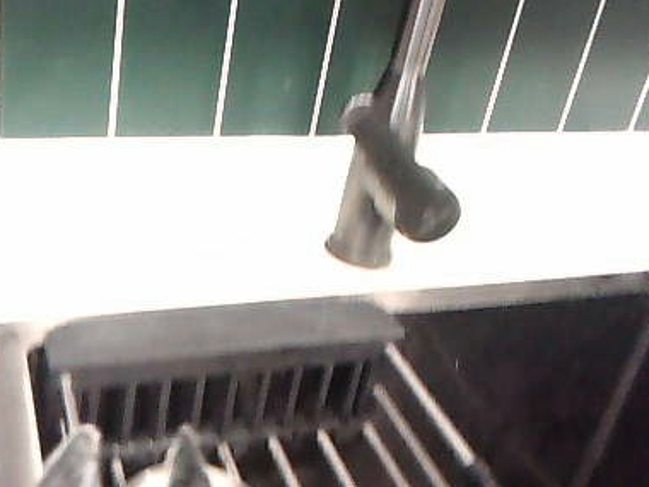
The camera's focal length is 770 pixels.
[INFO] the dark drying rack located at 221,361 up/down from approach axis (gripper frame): 232 mm down
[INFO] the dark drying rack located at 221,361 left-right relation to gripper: right
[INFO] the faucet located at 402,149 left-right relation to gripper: right
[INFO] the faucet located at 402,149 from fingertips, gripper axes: 115 mm right; 135 mm down; 324 mm forward
